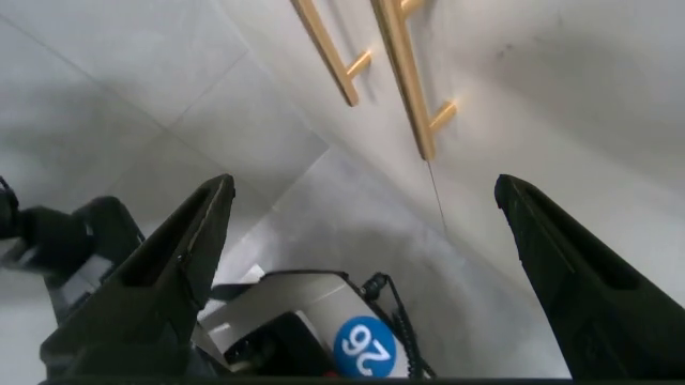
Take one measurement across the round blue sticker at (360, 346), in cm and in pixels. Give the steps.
Actual span ≈ 9.7 cm
Opposite edges: (334, 346), (395, 346)
Apparent span = 395 − 334 = 61 px
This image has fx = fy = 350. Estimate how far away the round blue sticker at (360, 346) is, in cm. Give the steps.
Depth = focal length × actual span / apparent span = 350 × 9.7 / 61 = 55.7 cm
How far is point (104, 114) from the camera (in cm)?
55.3
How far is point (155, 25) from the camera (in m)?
0.515
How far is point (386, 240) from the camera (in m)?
0.814
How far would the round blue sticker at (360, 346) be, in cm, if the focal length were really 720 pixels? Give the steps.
Depth = focal length × actual span / apparent span = 720 × 9.7 / 61 = 114.5 cm
